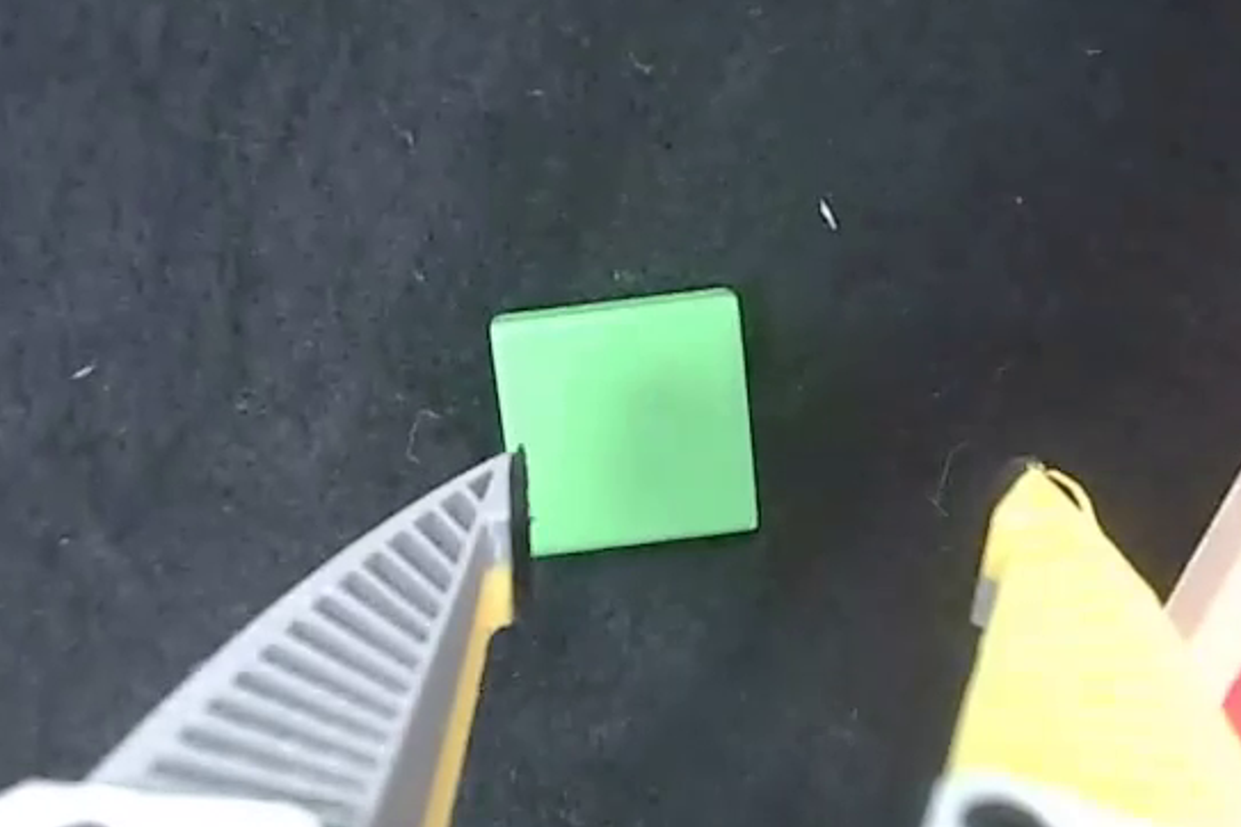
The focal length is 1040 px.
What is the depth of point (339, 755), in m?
0.083
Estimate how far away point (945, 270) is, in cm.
15.3
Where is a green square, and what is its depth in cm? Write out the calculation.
Pixel: (620, 394)
Opposite edges: (506, 437), (749, 408)
Apparent size = √((749 - 506)² + (437 - 408)²) = 245 px
Actual size ≈ 3.4 cm
Depth = focal length × actual size / apparent size = 1040 × 3.4 / 245 = 14.4 cm
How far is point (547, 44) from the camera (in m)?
0.147
